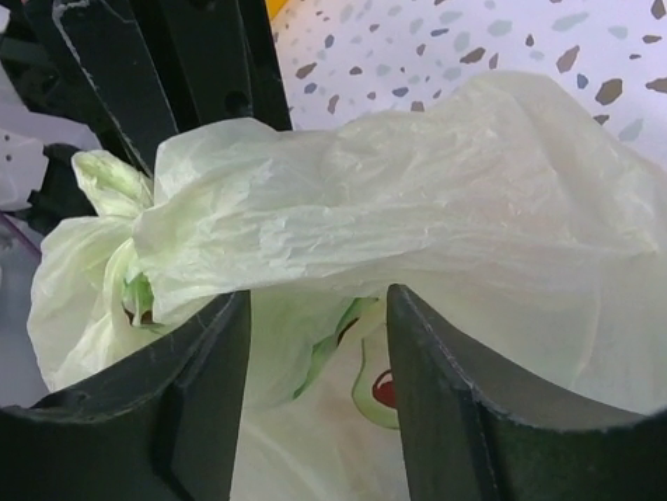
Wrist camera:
Which of the spot at (631, 63) and the spot at (349, 212) is the camera farther from?
=> the spot at (631, 63)
How much is the distance from the spot at (349, 212) to the spot at (631, 63)?
=> 11.3 in
Which one is more in the foreground, the spot at (349, 79) or the spot at (436, 218)?
=> the spot at (436, 218)
Is the spot at (51, 171) further back in the scene than the spot at (212, 76)? Reply YES or NO.
=> YES
How far does the spot at (377, 244) lie from the point of view of this shot?
=> 5.9 in
Let me check the distance from the spot at (51, 171) to the spot at (349, 79).
=> 11.5 in
